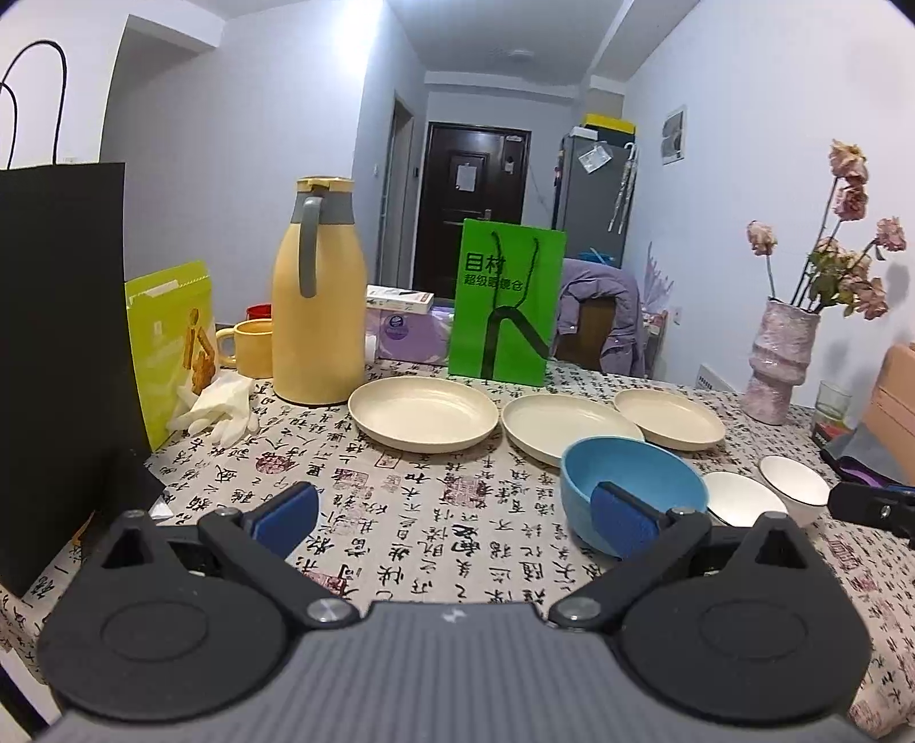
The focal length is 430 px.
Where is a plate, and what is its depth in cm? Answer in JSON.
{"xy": [408, 414], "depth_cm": 60.5}
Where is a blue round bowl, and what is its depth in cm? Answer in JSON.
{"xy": [656, 475], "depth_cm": 42.0}
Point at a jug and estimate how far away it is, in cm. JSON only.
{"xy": [319, 272], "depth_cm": 53.0}
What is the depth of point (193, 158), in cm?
265.6
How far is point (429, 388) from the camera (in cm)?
66.4
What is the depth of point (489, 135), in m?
4.484
